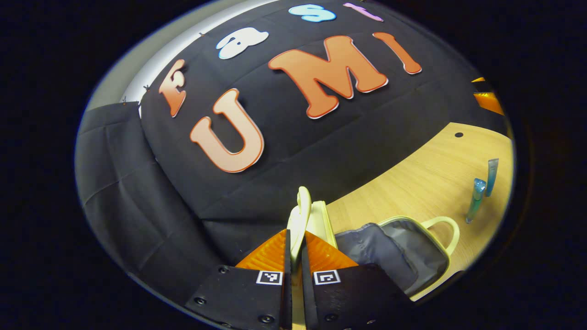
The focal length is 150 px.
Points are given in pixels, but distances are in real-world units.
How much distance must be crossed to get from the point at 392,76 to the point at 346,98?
27.5 cm

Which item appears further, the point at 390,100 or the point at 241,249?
the point at 241,249

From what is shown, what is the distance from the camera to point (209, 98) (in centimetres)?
47.5

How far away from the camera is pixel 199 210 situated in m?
0.667

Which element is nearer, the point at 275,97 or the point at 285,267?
the point at 285,267

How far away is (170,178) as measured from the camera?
0.614m

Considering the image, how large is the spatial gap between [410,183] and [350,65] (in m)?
0.551

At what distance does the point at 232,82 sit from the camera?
1.451 feet

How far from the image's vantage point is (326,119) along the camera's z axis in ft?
1.593

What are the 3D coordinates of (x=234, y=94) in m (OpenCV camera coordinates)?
(-0.220, -0.309, 0.456)

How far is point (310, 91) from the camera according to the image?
444 millimetres

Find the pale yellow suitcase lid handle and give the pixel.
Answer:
[300, 216]

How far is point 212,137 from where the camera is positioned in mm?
532

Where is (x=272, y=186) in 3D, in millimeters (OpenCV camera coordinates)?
(-89, 93, 604)

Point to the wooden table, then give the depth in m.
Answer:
(413,183), 0.415 m

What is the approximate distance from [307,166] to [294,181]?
0.091 m

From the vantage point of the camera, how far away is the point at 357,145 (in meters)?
0.522

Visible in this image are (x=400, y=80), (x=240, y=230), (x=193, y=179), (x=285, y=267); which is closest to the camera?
(x=285, y=267)

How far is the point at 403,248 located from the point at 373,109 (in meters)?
0.530
